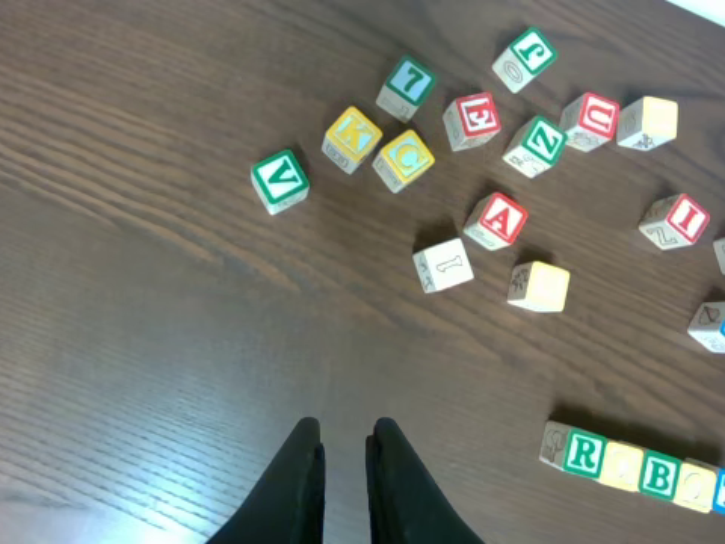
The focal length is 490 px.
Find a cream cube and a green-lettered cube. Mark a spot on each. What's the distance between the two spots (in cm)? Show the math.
Cream cube: at (541, 280), depth ~ 35.1 cm
Green-lettered cube: at (280, 180), depth ~ 33.1 cm
Gap in the image plane ~ 19.6 cm
Depth gap = 35.1 - 33.1 = 2.0 cm
Total distance = sqrt(gap in the image plane**2 + depth gap**2) = sqrt(19.6**2 + 2.0**2) = 19.7 cm
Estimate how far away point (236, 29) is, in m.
0.369
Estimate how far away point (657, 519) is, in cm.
37.8
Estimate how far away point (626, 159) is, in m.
0.407
